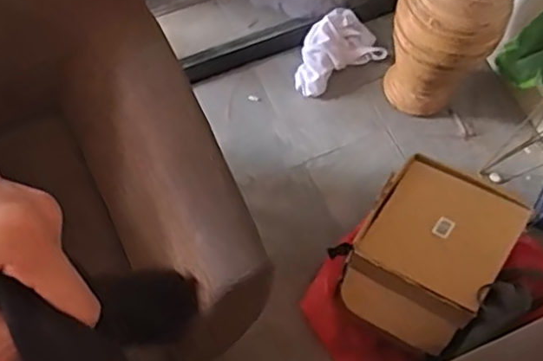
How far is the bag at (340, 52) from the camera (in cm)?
177.5
